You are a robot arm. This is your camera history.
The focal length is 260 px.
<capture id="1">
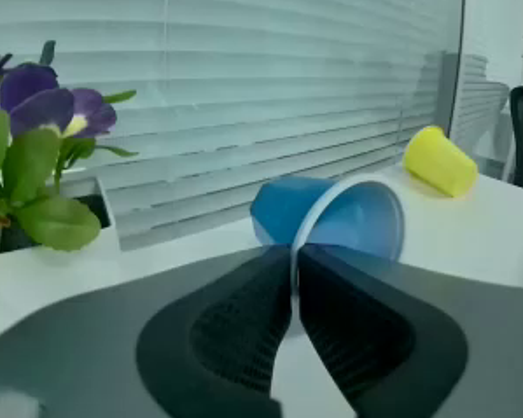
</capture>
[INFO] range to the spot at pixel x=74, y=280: 13 cm
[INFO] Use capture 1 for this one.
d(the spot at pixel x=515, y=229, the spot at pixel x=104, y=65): 40 cm
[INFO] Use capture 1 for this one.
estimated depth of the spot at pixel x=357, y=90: 30 cm
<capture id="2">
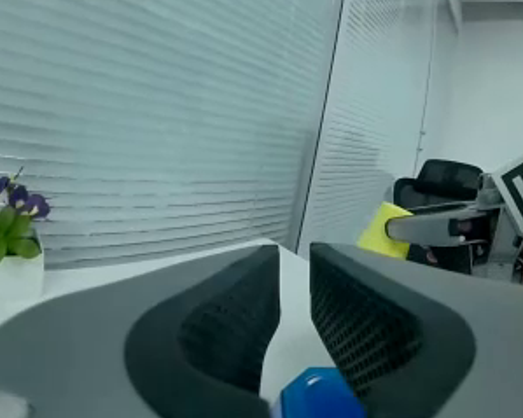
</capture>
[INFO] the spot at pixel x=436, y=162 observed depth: 106 cm
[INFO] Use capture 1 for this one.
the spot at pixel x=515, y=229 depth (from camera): 21 cm
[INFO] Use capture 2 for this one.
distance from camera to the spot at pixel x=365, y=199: 103 cm
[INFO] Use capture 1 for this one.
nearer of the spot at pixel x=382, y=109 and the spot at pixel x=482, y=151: the spot at pixel x=382, y=109
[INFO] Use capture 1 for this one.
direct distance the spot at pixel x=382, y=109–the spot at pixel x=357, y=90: 7 cm
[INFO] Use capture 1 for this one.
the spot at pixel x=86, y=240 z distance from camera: 11 cm
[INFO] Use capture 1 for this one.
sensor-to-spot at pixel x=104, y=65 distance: 16 cm
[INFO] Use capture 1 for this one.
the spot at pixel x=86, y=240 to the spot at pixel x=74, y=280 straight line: 4 cm
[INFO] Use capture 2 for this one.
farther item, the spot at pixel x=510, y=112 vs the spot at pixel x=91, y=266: the spot at pixel x=510, y=112
